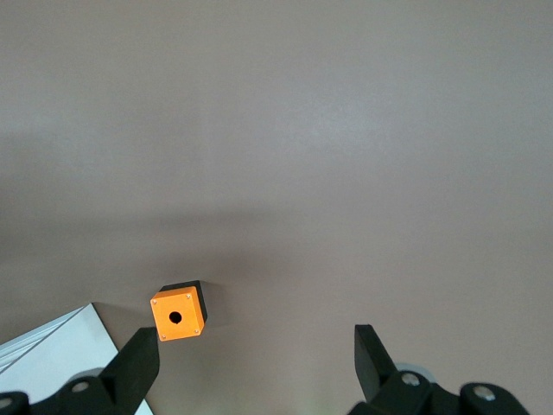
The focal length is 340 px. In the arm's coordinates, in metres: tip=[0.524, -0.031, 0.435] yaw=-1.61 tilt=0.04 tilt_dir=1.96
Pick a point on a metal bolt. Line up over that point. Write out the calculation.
Metal bolt: at (480, 391)
Going straight down, the gripper lands at: (278, 210)
Error right in the picture ≈ 0.071 m
Error up in the picture ≈ 0.015 m (as if seen from straight overhead; perspective puts the point's pixel below the landing spot)
Picture right, in the arm's axes = (cos(yaw), sin(yaw)) = (cos(-1.61), sin(-1.61)) = (-0.039, -0.999)
Picture up, in the arm's axes = (-sin(yaw), cos(yaw)) = (0.999, -0.039)
Move = error right · picture right + error up · picture up = 0.071 · (-0.039, -0.999) + 0.015 · (0.999, -0.039) = (0.012, -0.072) m
New position = tip + move = (0.524, -0.031) + (0.012, -0.072) = (0.536, -0.103) m
Length of the move = √(0.012² + (-0.072)²) = 0.073 m
Lined up before the move (within 0.02 m)? 0.073 ≥ 0.02, so no
